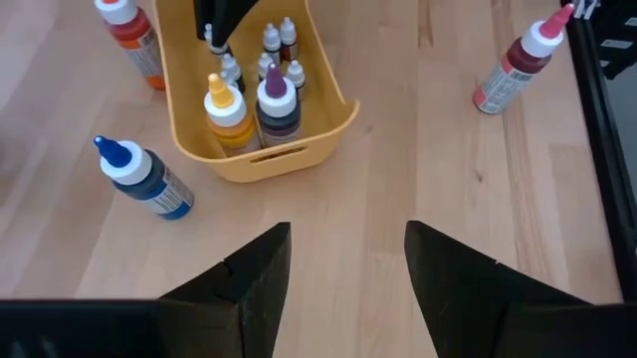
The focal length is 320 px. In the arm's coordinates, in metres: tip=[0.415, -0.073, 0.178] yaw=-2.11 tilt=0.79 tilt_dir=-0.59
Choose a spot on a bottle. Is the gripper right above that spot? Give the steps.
Bottle: at (525, 60)
Spot straight below the gripper: (323, 296)
Error right in the picture: about 0.172 m
Error up in the picture: about 0.188 m
Picture right, in the arm's axes = (cos(yaw), sin(yaw)) = (cos(-2.11), sin(-2.11)) = (-0.513, -0.858)
Picture up, in the arm's axes = (-sin(yaw), cos(yaw)) = (0.858, -0.513)
Move = error right * picture right + error up * picture up = 0.172 * (-0.513, -0.858) + 0.188 * (0.858, -0.513) = (0.073, -0.244) m
Target = tip + move = (0.415, -0.073) + (0.073, -0.244) = (0.488, -0.317) m
Length of the move = sqrt(0.073^2 + (-0.244)^2) = 0.255 m
Lined up (within 0.02 m)? 0.255 >= 0.02, so no
